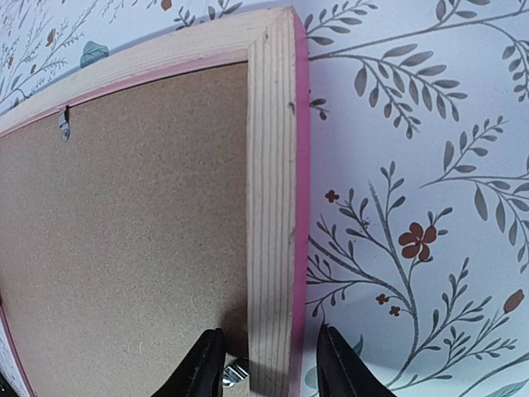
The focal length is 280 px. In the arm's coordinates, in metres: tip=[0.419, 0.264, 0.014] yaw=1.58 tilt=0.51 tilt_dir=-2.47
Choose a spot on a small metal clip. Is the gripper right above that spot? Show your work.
Small metal clip: pixel (235, 372)
Spot straight below the gripper: (269, 341)
Error right in the picture ≈ -0.014 m
Error up in the picture ≈ -0.018 m
Picture right, in the arm's axes = (cos(yaw), sin(yaw)) = (cos(1.58), sin(1.58)) = (-0.009, 1.000)
Picture up, in the arm's axes = (-sin(yaw), cos(yaw)) = (-1.000, -0.009)
Move = error right * picture right + error up * picture up = -0.014 * (-0.009, 1.000) + (-0.018) * (-1.000, -0.009) = (0.018, -0.014) m
Goal = tip + move = (0.419, 0.264) + (0.018, -0.014) = (0.437, 0.250) m
Length of the move = sqrt(0.018^2 + (-0.014)^2) = 0.023 m
Lined up (within 0.02 m)? 0.023 >= 0.02, so no
